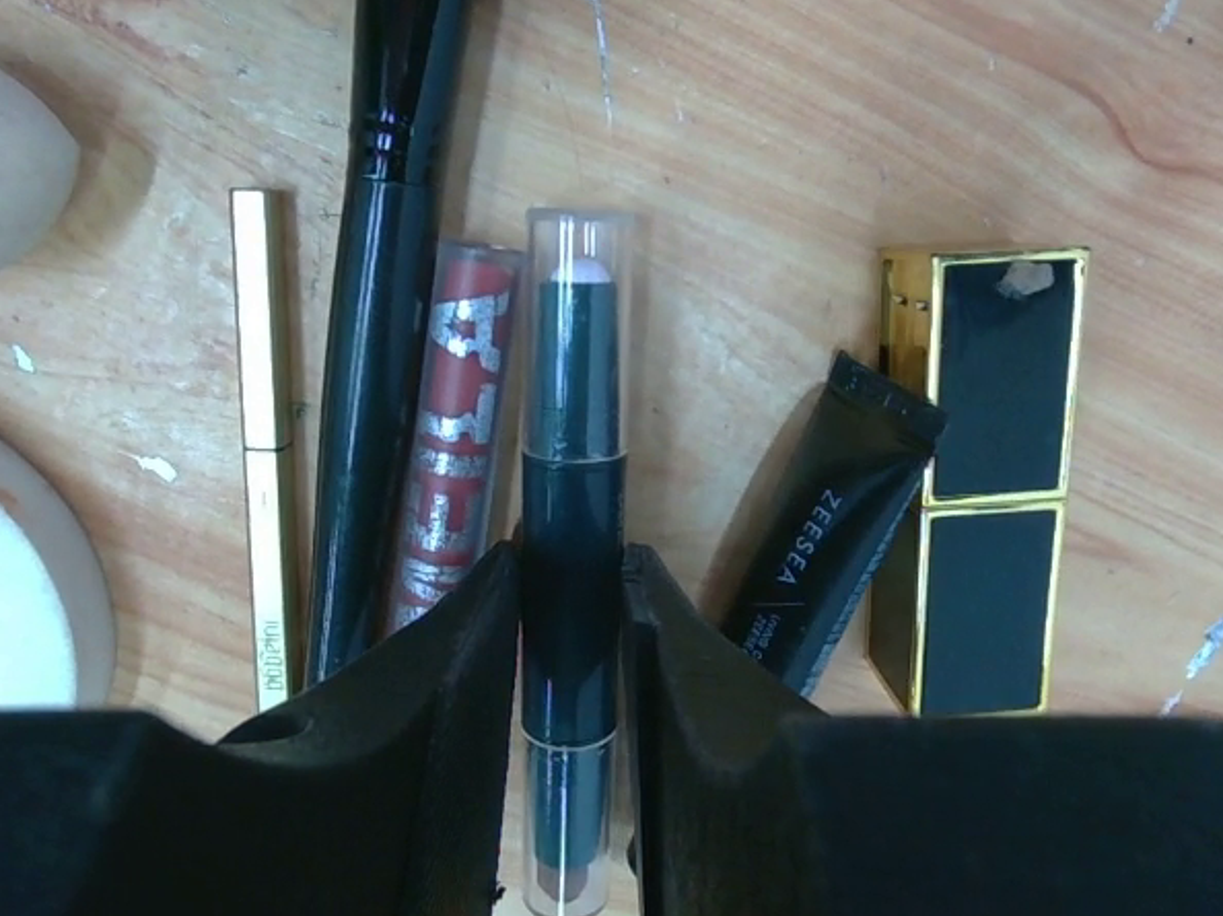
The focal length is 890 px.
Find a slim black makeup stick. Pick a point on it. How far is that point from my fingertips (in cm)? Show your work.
Where the fingertips would meet: pixel (574, 568), depth ≈ 14.9 cm
Slim black makeup stick: pixel (390, 23), depth ≈ 11.6 cm
Ahead = object depth - fingertip depth = 11.6 - 14.9 = -3.3 cm
Right of the fingertips ≈ -2.3 cm
Down from the fingertips ≈ -7.6 cm
Straight-line distance = √(ahead² + right² + down²) = √((-3.3)² + (-2.3)² + (-7.6)²) = 8.6 cm
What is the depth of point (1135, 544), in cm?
15.8
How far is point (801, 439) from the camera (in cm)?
14.7
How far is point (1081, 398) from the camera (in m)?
0.151
